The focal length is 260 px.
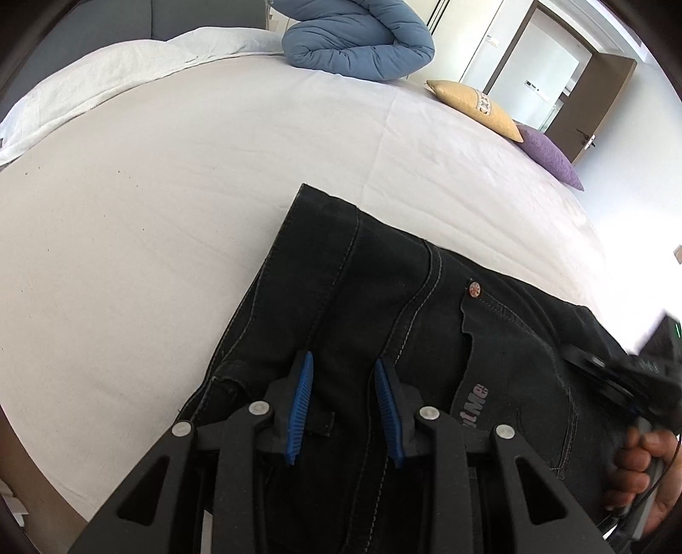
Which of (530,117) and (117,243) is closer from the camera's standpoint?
(117,243)

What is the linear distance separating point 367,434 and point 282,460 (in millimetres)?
61

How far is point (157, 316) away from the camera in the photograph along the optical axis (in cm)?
11.9

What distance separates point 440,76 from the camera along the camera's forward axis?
1558 mm

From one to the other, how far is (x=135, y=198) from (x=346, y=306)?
0.186 m

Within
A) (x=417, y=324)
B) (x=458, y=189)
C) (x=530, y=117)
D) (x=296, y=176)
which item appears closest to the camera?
(x=417, y=324)

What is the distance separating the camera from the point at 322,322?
13.1 centimetres

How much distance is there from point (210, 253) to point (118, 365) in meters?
0.088

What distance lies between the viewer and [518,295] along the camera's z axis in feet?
0.586

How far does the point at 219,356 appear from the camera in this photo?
0.108m

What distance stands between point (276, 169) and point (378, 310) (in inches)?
6.09

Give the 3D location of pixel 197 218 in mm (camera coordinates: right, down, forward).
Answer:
(-98, -51, 160)

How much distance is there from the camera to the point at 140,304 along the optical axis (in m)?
0.118

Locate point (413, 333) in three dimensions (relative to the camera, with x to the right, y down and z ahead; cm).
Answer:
(4.1, 2.3, 13.9)

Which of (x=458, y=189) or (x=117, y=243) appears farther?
(x=458, y=189)

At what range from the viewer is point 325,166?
0.229 meters

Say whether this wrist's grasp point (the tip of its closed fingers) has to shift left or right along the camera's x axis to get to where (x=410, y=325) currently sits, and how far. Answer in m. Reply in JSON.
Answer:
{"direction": "right", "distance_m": 0.040}

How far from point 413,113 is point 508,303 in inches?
18.42

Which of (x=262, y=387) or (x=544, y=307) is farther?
(x=544, y=307)

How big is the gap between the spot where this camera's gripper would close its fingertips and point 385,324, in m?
0.032

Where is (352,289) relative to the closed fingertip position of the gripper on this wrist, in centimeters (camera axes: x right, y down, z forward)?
(0.8, -3.6, 1.1)

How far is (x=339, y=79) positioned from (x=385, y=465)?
0.713m

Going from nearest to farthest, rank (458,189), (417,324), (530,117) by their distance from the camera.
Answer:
(417,324), (458,189), (530,117)

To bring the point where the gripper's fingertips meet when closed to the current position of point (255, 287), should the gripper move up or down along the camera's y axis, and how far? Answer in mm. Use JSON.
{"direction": "up", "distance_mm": 37}

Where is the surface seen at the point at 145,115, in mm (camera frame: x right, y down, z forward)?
(-261, -238, 220)

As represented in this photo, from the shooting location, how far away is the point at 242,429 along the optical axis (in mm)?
67

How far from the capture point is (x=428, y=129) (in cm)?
40.0
